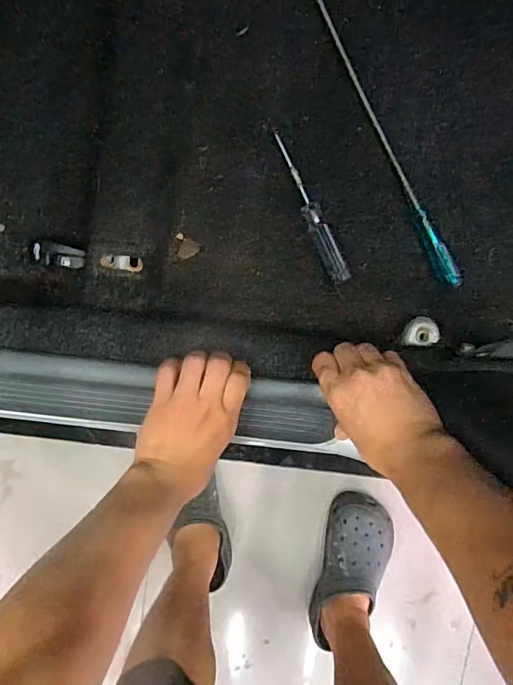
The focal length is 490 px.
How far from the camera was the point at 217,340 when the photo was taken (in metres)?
0.508

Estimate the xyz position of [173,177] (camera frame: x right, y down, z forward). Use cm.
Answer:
(-9.7, -19.2, 56.8)

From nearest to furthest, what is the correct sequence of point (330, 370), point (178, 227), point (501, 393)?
point (330, 370) < point (501, 393) < point (178, 227)

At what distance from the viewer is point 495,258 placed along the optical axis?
632 mm

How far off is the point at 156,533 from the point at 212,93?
486 mm

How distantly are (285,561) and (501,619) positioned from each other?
651mm

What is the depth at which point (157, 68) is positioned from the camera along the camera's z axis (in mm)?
554

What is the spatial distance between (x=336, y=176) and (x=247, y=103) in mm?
138

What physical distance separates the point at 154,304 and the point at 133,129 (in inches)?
7.91

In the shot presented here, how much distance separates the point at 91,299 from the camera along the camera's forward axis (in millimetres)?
526

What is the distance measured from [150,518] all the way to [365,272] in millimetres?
398

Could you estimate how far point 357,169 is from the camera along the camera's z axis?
1.958ft

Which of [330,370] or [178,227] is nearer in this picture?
[330,370]

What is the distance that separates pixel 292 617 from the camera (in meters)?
0.884

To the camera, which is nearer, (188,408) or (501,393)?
(188,408)

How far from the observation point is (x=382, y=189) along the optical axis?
601 millimetres

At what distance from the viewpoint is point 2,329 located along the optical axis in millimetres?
489

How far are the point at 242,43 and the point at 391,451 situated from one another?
493mm

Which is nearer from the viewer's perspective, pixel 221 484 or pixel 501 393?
pixel 501 393

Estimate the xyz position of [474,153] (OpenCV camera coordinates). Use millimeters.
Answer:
(275, -238, 614)

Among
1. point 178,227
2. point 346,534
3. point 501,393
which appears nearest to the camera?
point 501,393

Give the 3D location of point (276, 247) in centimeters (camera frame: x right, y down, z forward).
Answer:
(2.4, -11.4, 58.3)

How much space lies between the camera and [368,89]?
1.956ft
